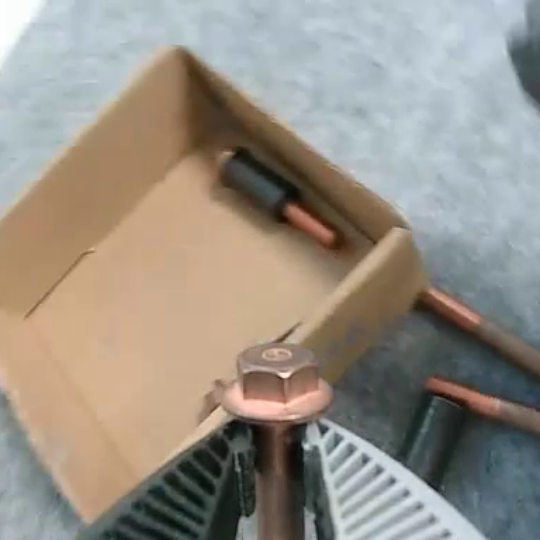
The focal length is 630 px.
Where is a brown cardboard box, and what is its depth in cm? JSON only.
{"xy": [113, 294], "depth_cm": 32.2}
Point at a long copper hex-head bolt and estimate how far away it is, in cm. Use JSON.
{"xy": [279, 393], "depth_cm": 11.6}
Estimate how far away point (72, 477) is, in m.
0.25
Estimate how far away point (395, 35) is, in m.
0.32
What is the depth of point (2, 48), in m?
0.40
